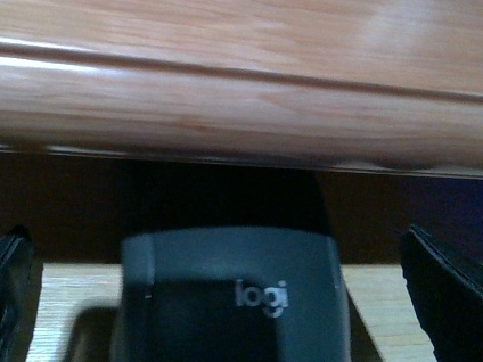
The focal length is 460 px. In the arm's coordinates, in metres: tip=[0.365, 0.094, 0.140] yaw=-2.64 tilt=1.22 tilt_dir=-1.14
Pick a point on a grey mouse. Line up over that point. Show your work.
Grey mouse: at (231, 320)
Spot straight below the gripper: (210, 243)
Error right in the image ~ 0.003 m
Error up in the image ~ -0.017 m
Image right, in the arm's axes = (cos(yaw), sin(yaw)) = (cos(-2.64), sin(-2.64)) = (-0.877, -0.481)
Image up, in the arm's axes = (-sin(yaw), cos(yaw)) = (0.481, -0.877)
Move = error right * image right + error up * image up = 0.003 * (-0.877, -0.481) + (-0.017) * (0.481, -0.877) = (-0.011, 0.013) m
Target = tip + move = (0.365, 0.094) + (-0.011, 0.013) = (0.354, 0.107) m
Length of the move = sqrt((-0.011)**2 + 0.013**2) = 0.017 m
Lined up already (within 0.02 m)? 0.017 < 0.02, so yes
